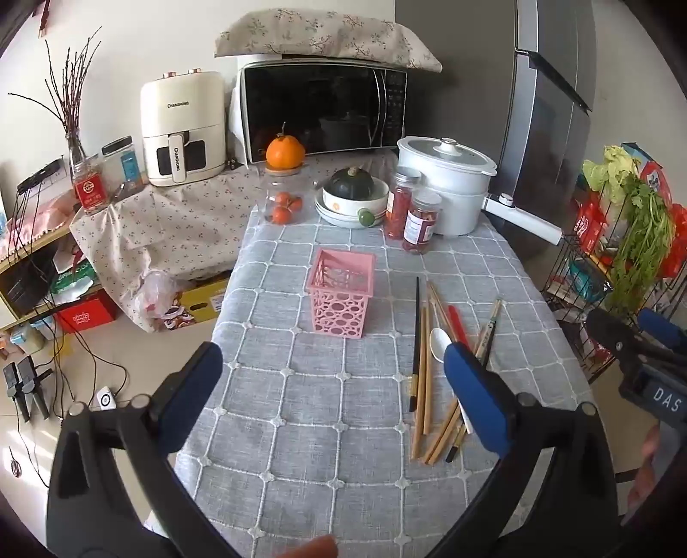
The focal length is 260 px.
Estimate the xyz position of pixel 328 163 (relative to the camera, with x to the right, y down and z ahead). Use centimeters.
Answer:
(-1.0, -29.9, 69.8)

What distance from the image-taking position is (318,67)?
483 mm

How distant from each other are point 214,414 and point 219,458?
0.057 metres

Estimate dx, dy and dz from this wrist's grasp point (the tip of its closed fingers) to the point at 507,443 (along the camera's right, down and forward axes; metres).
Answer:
(0.051, 0.016, -0.079)

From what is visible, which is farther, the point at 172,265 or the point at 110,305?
the point at 110,305

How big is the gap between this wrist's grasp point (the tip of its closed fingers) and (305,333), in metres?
0.243

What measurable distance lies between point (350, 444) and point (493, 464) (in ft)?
0.576

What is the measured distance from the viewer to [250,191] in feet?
2.158

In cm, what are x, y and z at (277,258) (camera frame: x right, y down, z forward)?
(-10.1, -2.2, 48.6)

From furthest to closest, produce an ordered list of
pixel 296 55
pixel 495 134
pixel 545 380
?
pixel 495 134 > pixel 296 55 > pixel 545 380

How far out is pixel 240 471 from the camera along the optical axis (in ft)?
0.683

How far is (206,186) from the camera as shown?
594mm

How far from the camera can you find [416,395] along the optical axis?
0.936ft

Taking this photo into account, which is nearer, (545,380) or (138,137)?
(545,380)

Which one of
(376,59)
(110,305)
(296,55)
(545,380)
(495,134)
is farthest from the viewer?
(110,305)

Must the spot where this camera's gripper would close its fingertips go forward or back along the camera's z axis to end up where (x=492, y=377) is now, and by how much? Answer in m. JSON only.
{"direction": "back", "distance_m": 0.056}

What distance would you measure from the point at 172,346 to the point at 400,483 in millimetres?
723

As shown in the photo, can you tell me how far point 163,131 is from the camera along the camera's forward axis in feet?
1.529

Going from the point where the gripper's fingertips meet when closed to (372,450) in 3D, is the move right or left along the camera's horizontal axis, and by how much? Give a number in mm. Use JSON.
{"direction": "right", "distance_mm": 44}

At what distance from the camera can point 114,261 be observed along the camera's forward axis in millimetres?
547

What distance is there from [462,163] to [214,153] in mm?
577

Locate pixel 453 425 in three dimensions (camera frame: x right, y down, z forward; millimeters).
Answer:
(143, 183, 248)

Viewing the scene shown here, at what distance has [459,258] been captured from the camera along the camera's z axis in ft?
1.633

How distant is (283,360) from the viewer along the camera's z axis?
0.329 metres

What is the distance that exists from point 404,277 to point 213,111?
58.7cm

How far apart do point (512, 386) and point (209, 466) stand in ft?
1.300

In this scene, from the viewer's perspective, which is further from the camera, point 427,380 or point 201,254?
point 201,254
